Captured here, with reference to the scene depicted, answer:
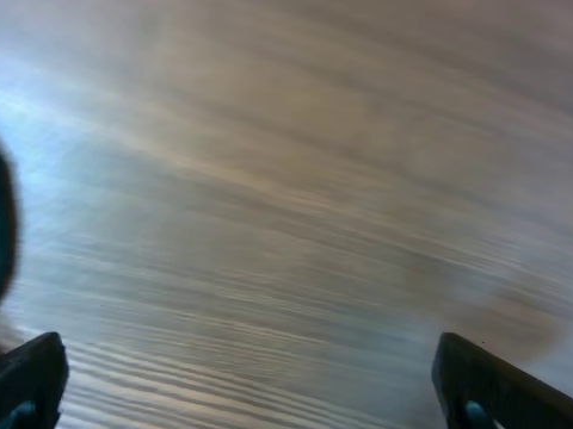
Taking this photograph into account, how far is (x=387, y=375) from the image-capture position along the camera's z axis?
0.930 ft

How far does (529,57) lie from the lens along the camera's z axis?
34.3cm

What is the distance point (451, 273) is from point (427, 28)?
195 millimetres

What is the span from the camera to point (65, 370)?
0.304 feet

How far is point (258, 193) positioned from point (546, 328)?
0.257 m

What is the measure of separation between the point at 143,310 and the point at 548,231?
0.323m

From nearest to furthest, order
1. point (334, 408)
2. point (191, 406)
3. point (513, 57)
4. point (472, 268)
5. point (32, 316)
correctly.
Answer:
point (32, 316) → point (191, 406) → point (334, 408) → point (472, 268) → point (513, 57)

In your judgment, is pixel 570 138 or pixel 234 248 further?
pixel 570 138

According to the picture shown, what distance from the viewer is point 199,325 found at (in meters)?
0.249

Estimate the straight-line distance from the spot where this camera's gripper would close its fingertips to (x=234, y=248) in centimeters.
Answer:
16.7

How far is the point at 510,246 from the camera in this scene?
0.322 m

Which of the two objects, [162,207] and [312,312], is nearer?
[162,207]

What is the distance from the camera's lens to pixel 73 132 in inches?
9.29

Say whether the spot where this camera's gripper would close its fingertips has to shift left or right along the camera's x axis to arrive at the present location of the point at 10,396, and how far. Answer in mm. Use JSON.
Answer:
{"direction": "left", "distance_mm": 44}

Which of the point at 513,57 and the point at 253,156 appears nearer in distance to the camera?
the point at 253,156

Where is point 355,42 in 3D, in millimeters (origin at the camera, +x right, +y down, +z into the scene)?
(51, -131, 298)

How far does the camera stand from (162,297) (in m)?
0.244

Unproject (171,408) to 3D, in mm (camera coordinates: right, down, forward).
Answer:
(-74, 124, 240)

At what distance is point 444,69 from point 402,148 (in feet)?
0.253

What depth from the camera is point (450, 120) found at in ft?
1.036

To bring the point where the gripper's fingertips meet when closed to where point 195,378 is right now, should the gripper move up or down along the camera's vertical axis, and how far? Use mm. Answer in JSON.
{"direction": "down", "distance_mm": 72}

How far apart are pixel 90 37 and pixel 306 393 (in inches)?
11.01

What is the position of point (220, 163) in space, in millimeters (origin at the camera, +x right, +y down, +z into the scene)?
(-46, -34, 261)

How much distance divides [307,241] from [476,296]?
14.4 cm

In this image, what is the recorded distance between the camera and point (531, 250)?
32.8 cm

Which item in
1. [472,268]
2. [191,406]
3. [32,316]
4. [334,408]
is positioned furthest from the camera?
[472,268]

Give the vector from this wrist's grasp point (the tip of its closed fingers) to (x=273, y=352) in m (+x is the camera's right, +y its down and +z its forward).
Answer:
(0.000, 0.059, 0.167)
